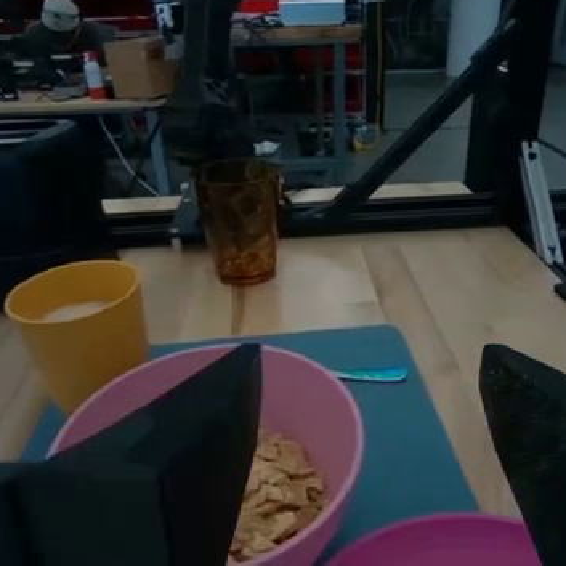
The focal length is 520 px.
Input: I'm curious how wide the tumbler at <236, 218> is. Report lengths in cm. Reply in plain English.
Output: Around 7.6cm, I'd say.
Input: How long do you think the tumbler at <236, 218> is? Report lengths in cm. Reply in plain English.
Output: It comes to about 14.4cm.
